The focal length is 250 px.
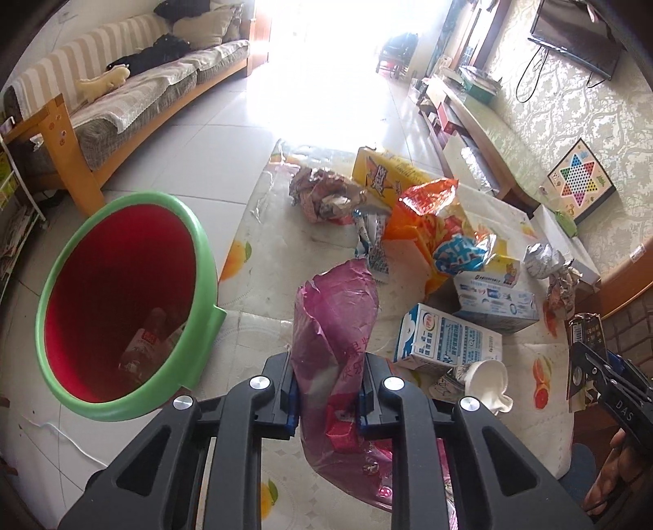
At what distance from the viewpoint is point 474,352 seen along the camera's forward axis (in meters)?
0.198

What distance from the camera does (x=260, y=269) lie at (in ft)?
0.809

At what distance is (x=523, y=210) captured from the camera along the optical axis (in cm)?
66.6

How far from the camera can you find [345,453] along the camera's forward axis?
70mm

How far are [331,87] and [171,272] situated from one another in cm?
210.5

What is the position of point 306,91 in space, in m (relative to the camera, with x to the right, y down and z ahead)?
(-0.156, -1.411, 1.555)

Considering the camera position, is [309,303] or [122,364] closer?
[309,303]

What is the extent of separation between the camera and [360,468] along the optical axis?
0.073 metres

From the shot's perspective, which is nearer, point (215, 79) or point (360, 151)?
point (360, 151)

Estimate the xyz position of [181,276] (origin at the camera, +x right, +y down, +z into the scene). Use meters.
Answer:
(-0.208, 0.002, 0.318)

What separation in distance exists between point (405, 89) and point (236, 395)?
3.036 meters

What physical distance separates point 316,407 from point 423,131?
6.390 ft

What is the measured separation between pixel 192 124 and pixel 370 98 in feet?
4.629

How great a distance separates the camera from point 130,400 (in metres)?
0.127

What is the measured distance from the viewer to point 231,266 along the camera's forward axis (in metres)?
0.241

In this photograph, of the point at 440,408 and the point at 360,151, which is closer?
the point at 440,408

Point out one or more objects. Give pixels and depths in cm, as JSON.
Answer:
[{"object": "crumpled pink plastic wrapper", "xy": [336, 322], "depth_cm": 7.5}, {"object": "blue-white carton", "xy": [445, 340], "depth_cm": 20.0}, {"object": "orange bag", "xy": [428, 204], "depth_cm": 24.0}]

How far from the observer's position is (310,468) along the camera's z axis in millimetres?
160
